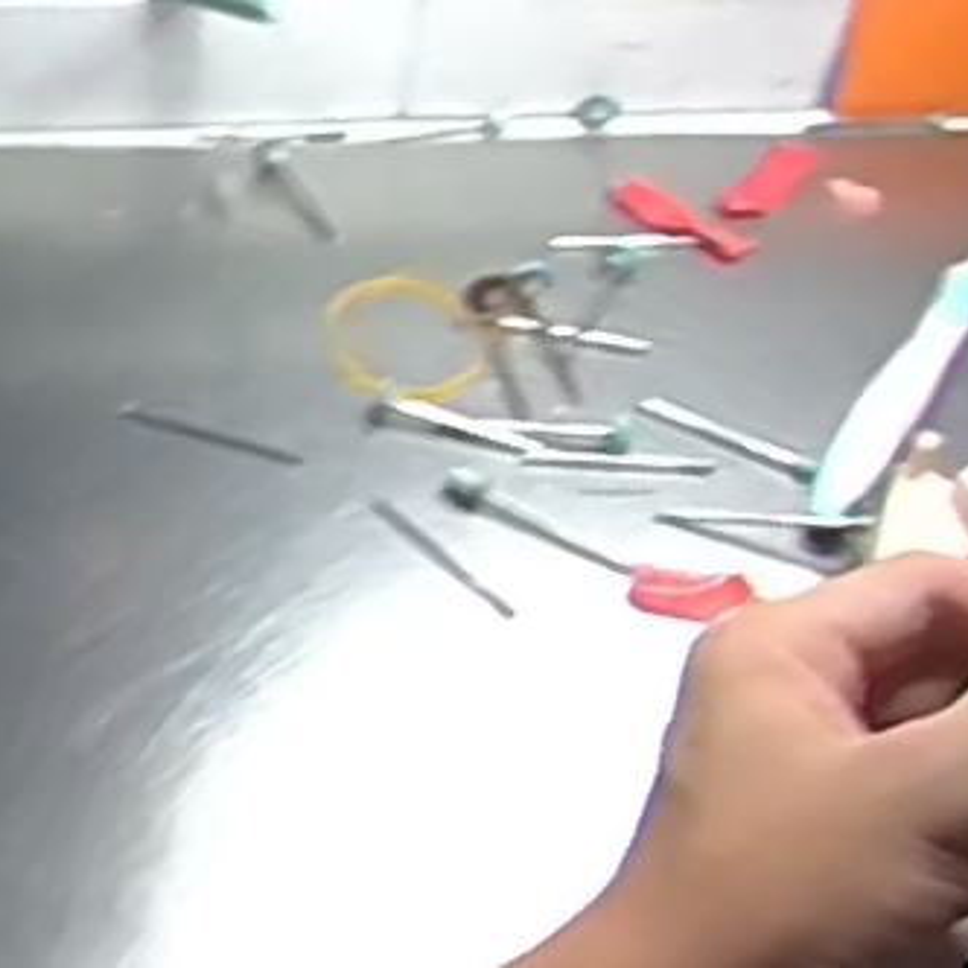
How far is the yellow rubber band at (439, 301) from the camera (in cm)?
45.8
